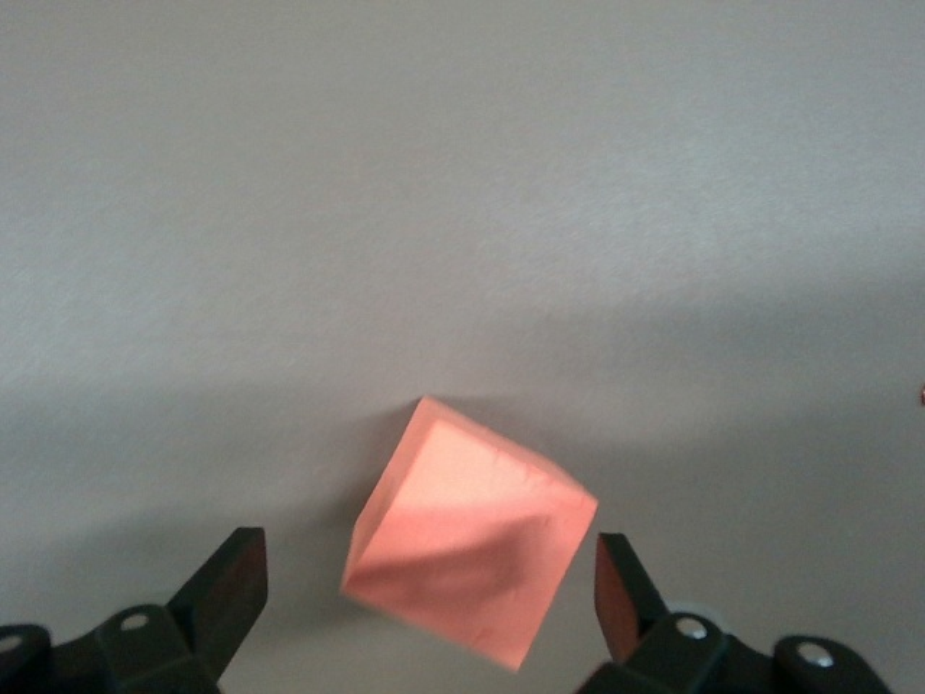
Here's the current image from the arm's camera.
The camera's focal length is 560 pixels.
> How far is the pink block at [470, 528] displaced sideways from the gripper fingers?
right by 1.1 cm
